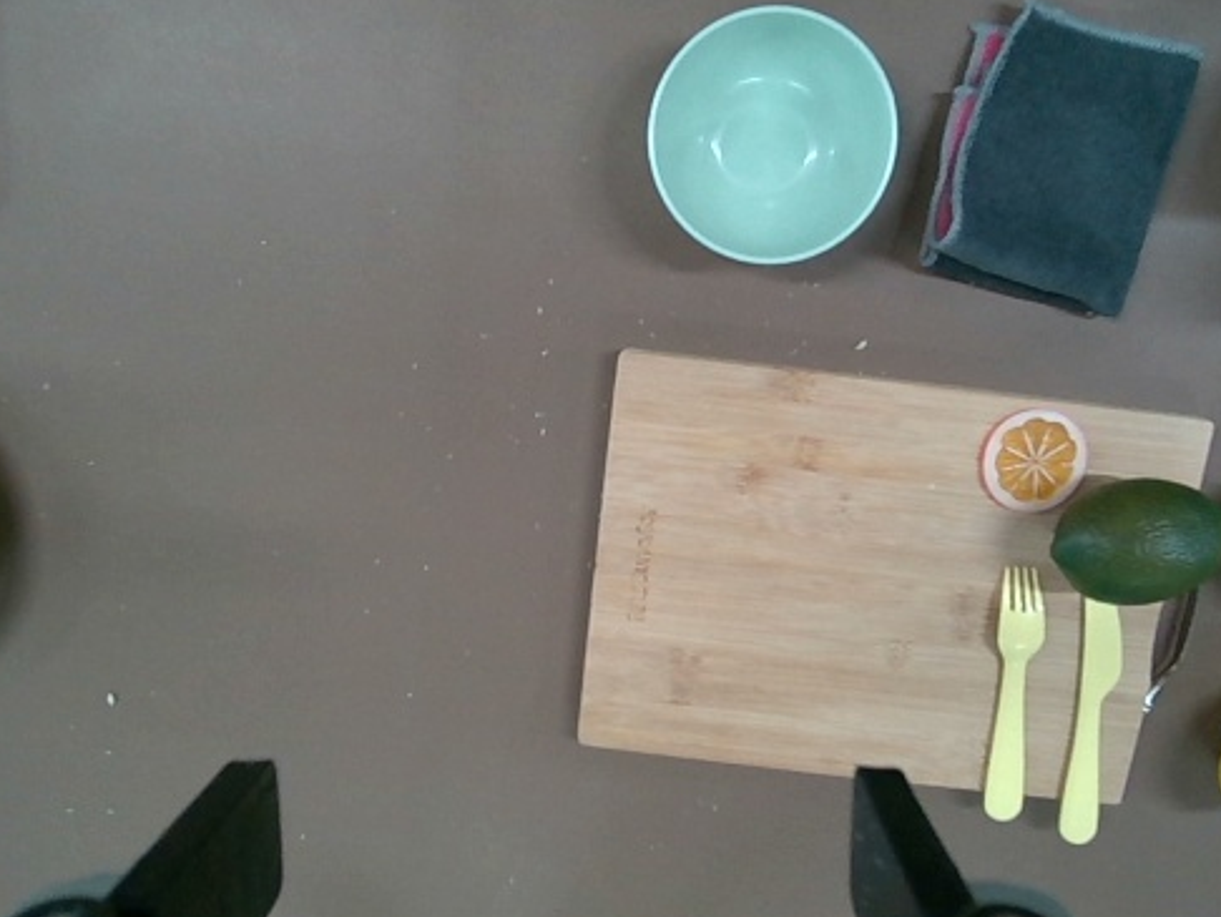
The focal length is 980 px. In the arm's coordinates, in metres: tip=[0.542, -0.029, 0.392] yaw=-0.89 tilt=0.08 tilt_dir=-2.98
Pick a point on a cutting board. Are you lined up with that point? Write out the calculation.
Cutting board: at (802, 551)
Spot straight below the gripper: (640, 415)
Offset right in the picture ≈ 0.091 m
Offset up in the picture ≈ -0.078 m
Picture right, in the arm's axes = (cos(yaw), sin(yaw)) = (cos(-0.89), sin(-0.89)) = (0.629, -0.777)
Picture up, in the arm's axes = (-sin(yaw), cos(yaw)) = (0.777, 0.629)
Move = offset right · picture right + offset up · picture up = 0.091 · (0.629, -0.777) + (-0.078) · (0.777, 0.629) = (-0.003, -0.120) m
Goal = tip + move = (0.542, -0.029) + (-0.003, -0.120) = (0.539, -0.149) m
Length of the move = √((-0.003)² + (-0.120)²) = 0.120 m
Lined up (within 0.02 m)? 0.120 ≥ 0.02, so no
